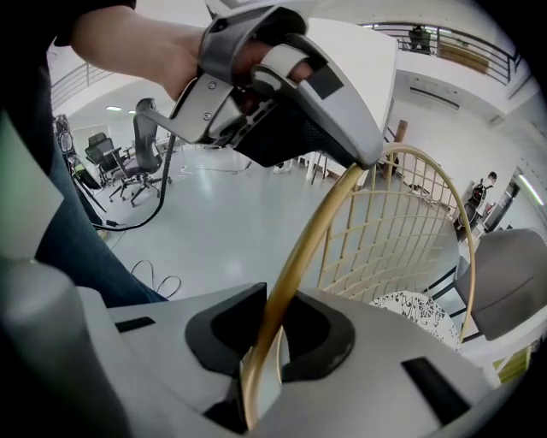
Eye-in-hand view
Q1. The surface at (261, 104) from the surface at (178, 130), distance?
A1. The distance is about 8 centimetres.

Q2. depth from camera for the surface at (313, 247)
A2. I'd estimate 6 centimetres.

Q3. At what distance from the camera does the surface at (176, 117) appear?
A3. Depth: 8 centimetres.

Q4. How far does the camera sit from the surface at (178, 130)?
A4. Maybe 8 centimetres.

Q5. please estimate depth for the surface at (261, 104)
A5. Approximately 10 centimetres.

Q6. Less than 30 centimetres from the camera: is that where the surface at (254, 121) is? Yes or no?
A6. Yes

